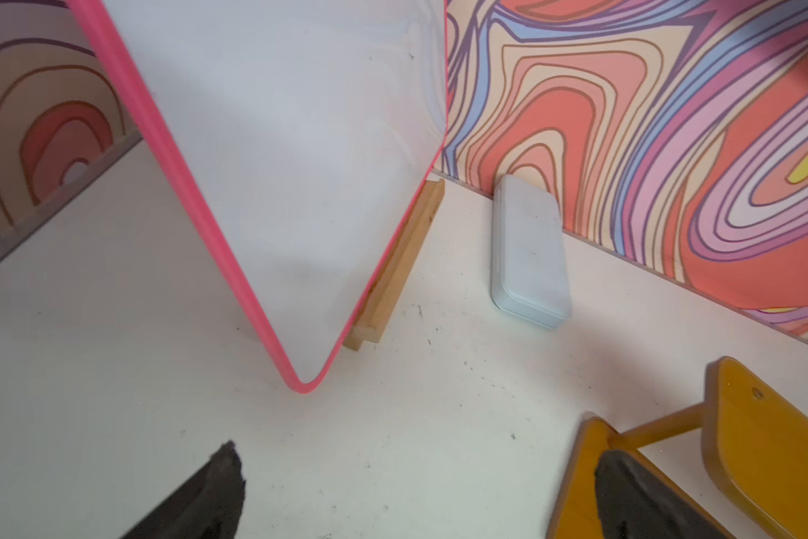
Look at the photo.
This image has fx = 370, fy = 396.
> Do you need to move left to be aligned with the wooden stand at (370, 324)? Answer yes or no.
yes
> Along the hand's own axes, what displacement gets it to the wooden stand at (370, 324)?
left 3.5 cm, then down 7.1 cm, then forward 15.9 cm
